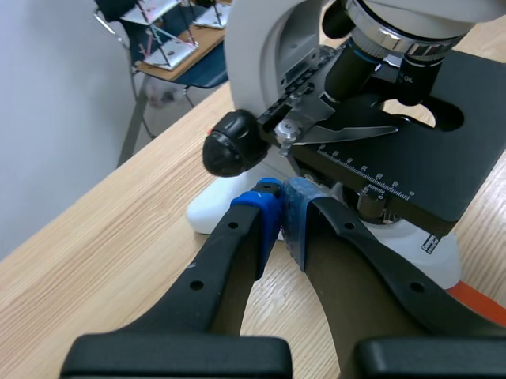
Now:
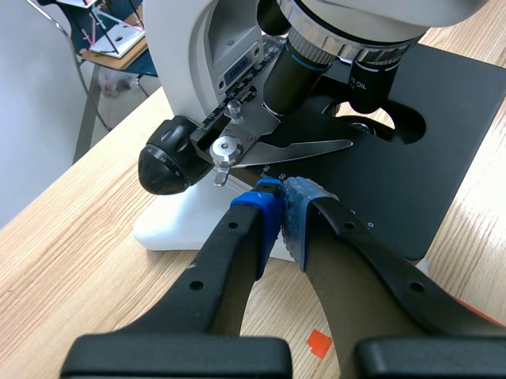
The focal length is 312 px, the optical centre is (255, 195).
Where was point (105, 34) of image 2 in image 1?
[160, 48]
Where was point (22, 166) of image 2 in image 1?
[74, 164]
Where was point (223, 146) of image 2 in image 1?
[287, 126]
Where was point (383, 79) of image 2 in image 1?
[428, 73]
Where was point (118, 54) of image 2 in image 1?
[170, 66]
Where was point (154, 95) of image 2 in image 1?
[207, 100]
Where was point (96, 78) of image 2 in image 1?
[144, 89]
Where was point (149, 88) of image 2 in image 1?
[194, 98]
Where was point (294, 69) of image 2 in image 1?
[354, 62]
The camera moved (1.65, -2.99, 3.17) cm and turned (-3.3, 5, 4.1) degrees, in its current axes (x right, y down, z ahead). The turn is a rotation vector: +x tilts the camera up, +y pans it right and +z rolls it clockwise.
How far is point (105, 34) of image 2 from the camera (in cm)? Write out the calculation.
In image 1: (160, 48)
Lens distortion: small
With the camera's turn undone = (160, 48) rotated by (3.3, -5, -4.1) degrees = (114, 29)
Parallax in x = 114 - 105 = 9 px, too small to triangulate
Estimated depth ≈ 103.0 cm
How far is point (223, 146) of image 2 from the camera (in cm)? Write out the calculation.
In image 1: (287, 126)
Lens distortion: small
With the camera's turn undone = (287, 126) rotated by (3.3, -5, -4.1) degrees = (254, 106)
Parallax in y = 106 - 146 = -40 px
Pixels from centre = 106 - 195 = -89 px
Depth = (focal length · move down - pixels from centre · move ahead) / parallax = (312 · (-2.99) - (-89) · 3.17) / (-40) = (-932.88 - (-282.13)) / (-40) = -650.75 / (-40) = 16.3 cm
